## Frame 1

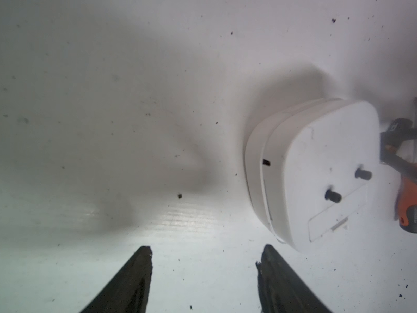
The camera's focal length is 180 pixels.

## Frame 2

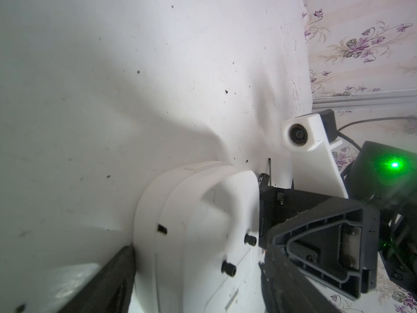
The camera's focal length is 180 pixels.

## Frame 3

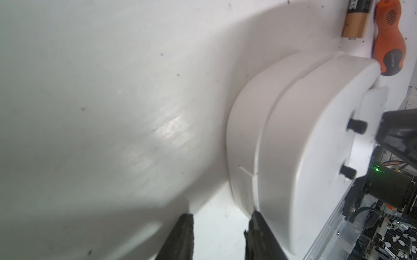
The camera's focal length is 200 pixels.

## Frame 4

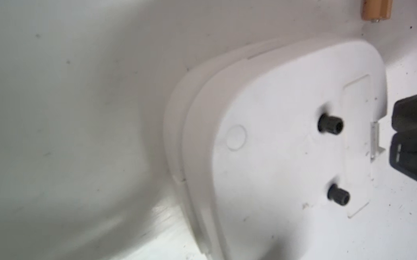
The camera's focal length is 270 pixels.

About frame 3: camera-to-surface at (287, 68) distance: 8.3 centimetres.
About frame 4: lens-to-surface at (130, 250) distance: 11.1 centimetres.
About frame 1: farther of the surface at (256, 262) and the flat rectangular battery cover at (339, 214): The surface at (256, 262).
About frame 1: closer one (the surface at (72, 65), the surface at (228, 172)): The surface at (72, 65).
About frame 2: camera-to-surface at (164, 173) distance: 10.9 centimetres.
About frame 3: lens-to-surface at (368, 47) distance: 18.7 centimetres.
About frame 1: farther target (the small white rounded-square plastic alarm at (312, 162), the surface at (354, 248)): The surface at (354, 248).
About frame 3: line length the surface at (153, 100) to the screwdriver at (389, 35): 23.6 centimetres.
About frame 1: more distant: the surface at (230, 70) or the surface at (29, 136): The surface at (230, 70).
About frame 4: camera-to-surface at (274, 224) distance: 8.8 centimetres.
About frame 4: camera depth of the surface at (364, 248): 19.5 centimetres.
